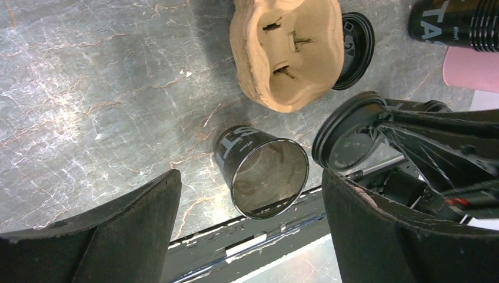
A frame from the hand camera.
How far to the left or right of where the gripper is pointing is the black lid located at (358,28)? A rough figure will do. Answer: Close to 14 centimeters right.
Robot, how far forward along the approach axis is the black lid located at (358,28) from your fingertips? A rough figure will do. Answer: I'd say 24 centimeters.
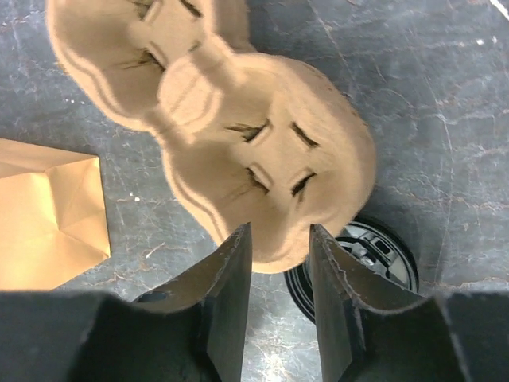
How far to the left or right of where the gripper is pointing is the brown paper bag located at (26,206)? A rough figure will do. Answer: Close to 20 centimeters left.
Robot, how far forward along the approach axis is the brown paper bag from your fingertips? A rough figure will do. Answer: I'd say 8 centimeters.
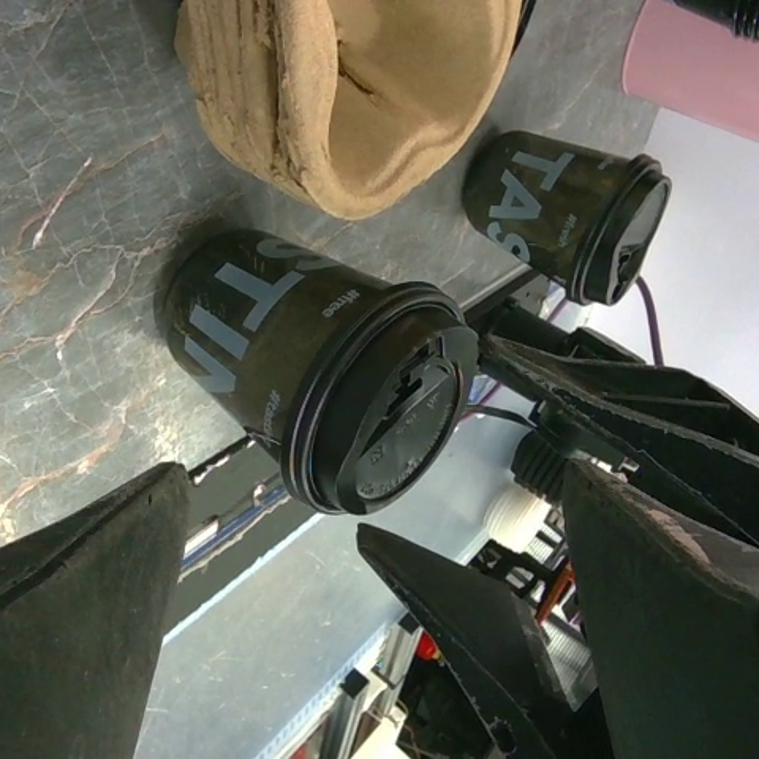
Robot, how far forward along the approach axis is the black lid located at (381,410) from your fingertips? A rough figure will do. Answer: I'd say 5 centimeters.
